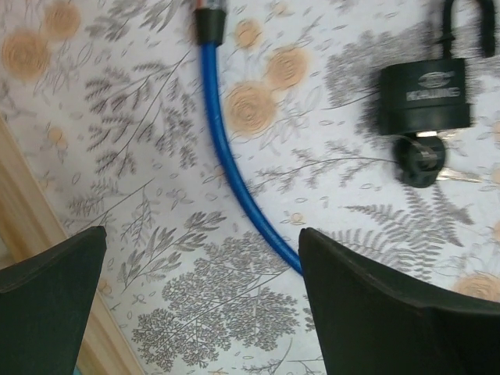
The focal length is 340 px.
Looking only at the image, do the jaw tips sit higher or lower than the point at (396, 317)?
Higher
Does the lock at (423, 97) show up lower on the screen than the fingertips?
No
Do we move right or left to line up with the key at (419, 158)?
Right
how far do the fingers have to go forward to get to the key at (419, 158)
86 mm
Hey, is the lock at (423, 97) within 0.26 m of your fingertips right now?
Yes
